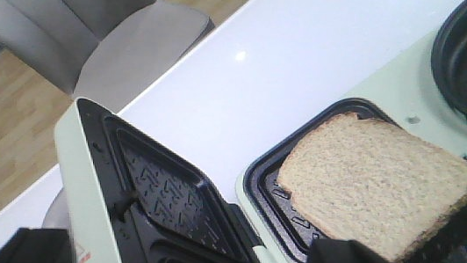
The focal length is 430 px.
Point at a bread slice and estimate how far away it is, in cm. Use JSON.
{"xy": [376, 186], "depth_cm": 32.7}
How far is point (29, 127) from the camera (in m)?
2.489
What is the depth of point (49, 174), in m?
0.695
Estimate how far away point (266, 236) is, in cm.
37.0
